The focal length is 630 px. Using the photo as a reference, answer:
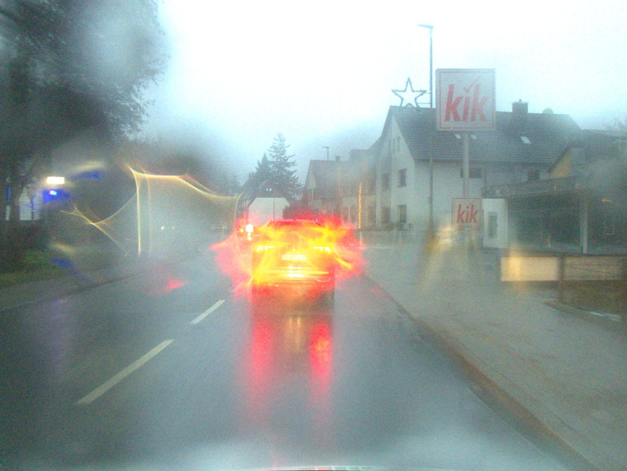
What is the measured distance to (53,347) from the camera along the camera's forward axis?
7.72 metres

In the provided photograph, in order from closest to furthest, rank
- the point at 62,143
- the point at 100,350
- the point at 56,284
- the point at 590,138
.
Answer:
the point at 100,350 → the point at 56,284 → the point at 62,143 → the point at 590,138

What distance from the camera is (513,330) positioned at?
28.4ft

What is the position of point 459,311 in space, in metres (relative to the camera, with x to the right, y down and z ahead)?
(2.53, 1.25, 10.97)

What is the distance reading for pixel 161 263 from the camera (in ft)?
79.6

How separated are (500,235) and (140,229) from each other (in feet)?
102

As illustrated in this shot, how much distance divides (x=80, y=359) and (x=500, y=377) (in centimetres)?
450

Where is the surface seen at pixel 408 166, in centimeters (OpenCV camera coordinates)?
(761, -524, 5044)

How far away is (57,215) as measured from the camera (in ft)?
125

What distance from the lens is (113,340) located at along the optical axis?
27.5 feet

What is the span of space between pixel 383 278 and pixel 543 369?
11545 millimetres

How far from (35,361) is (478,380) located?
4941 mm

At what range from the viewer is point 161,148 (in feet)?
78.9

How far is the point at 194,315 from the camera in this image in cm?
1035

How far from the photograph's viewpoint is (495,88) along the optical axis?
2162 cm

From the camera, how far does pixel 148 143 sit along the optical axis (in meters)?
24.0

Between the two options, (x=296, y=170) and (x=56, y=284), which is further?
(x=56, y=284)

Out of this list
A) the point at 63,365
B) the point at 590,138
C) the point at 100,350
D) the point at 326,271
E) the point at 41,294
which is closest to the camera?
the point at 63,365

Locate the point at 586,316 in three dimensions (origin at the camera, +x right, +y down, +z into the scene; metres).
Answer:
(4.19, 1.19, 9.69)

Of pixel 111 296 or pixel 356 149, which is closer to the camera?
pixel 111 296

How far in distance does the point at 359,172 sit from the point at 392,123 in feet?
37.0

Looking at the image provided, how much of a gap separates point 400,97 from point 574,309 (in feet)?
45.7

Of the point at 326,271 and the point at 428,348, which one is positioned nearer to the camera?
the point at 428,348
